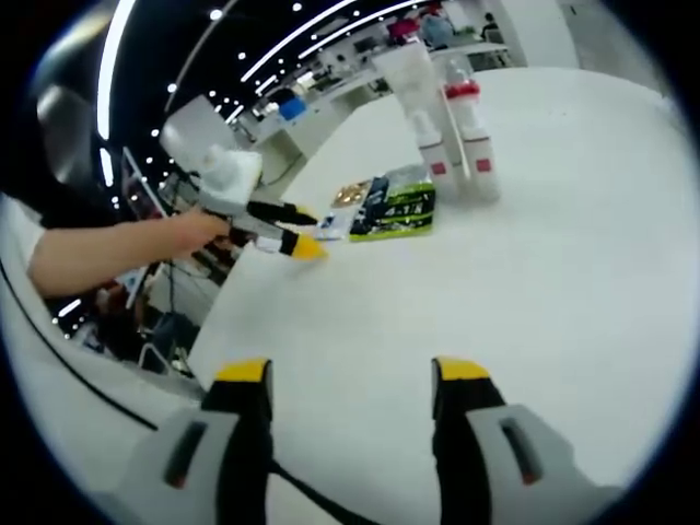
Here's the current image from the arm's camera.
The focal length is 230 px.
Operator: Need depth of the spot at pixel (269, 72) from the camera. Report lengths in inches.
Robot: The spot at pixel (269, 72) appears at a camera distance of 142.7 in.
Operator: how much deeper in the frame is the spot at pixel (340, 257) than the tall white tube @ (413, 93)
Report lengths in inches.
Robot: From the viewpoint, the spot at pixel (340, 257) is farther than the tall white tube @ (413, 93) by approximately 4.5 in.
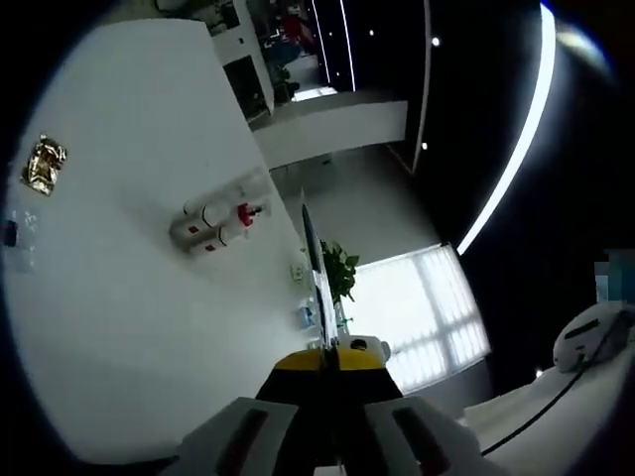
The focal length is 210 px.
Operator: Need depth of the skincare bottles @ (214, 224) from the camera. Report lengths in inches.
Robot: The skincare bottles @ (214, 224) appears at a camera distance of 11.4 in.
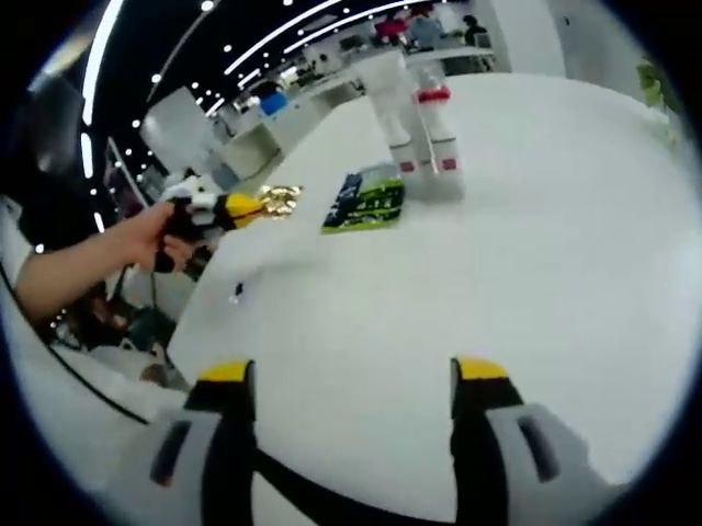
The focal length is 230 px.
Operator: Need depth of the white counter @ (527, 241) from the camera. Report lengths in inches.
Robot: The white counter @ (527, 241) appears at a camera distance of 7.1 in.
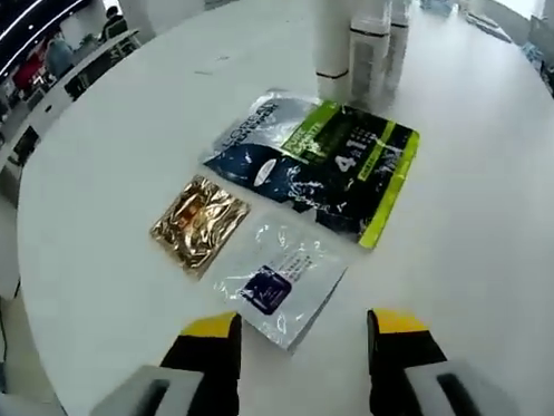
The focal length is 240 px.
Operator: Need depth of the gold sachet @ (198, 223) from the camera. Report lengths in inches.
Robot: The gold sachet @ (198, 223) appears at a camera distance of 6.5 in.
